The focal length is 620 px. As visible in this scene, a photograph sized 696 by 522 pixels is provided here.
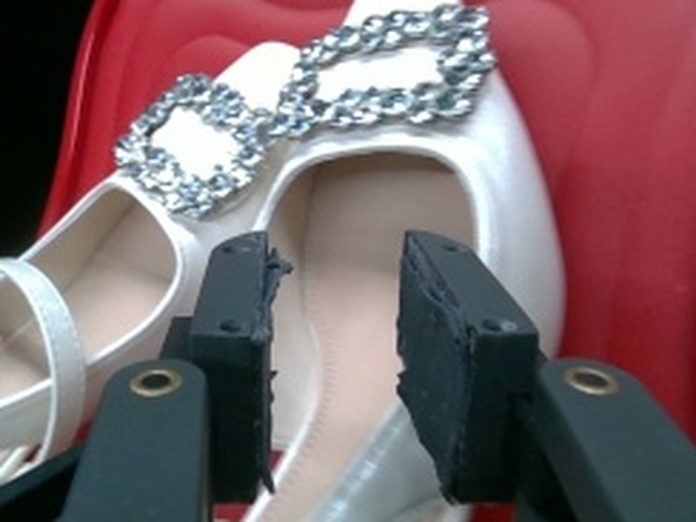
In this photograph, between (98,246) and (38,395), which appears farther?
(98,246)

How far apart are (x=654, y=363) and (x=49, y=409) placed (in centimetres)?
15.7

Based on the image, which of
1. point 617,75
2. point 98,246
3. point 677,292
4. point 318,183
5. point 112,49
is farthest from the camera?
point 112,49

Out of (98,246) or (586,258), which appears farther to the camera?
(98,246)

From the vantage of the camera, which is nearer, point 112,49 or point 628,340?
point 628,340

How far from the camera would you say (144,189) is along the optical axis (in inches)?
7.57

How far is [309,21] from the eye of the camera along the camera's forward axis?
0.754ft

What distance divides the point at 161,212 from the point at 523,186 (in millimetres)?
104

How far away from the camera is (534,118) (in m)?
0.182

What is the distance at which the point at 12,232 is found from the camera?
106.9 cm

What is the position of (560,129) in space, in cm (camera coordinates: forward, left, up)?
(17.8, -5.9, 3.7)

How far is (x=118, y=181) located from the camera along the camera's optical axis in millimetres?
199

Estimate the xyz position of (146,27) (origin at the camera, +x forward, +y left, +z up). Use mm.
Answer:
(272, 92, 107)

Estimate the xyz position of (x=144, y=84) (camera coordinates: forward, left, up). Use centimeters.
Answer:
(26.5, 9.0, 7.8)

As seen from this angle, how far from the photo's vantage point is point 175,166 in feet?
0.621

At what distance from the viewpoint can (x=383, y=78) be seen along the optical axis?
181 mm

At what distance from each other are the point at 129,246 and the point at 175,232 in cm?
4.8

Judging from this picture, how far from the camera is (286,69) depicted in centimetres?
19.6

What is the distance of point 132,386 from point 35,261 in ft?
0.546

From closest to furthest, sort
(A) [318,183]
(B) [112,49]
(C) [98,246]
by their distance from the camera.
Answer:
(A) [318,183] → (C) [98,246] → (B) [112,49]

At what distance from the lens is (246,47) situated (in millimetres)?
243

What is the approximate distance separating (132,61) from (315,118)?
137 mm

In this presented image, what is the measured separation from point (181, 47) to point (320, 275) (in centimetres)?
13.2
